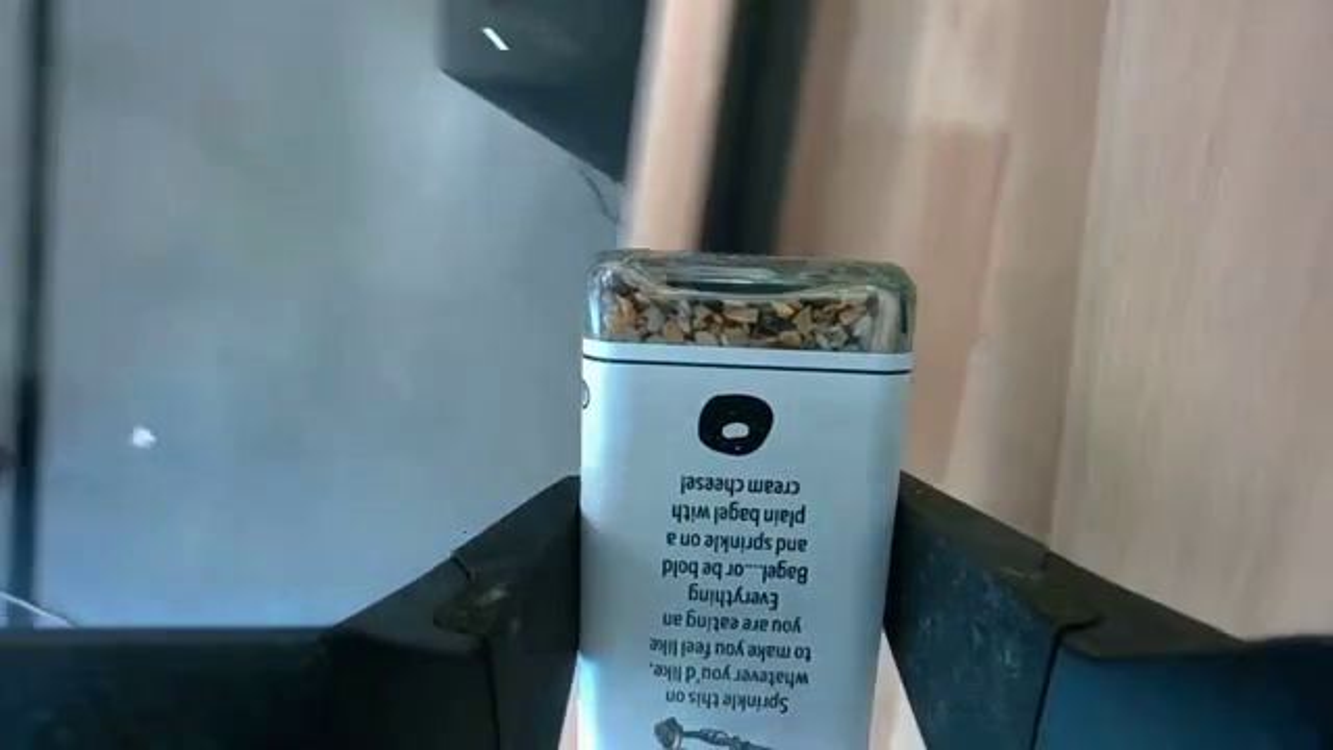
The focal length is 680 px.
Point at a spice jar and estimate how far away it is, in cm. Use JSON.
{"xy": [744, 419], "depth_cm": 8.1}
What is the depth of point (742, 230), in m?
0.178
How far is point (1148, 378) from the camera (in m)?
0.128
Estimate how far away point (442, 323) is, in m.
0.461
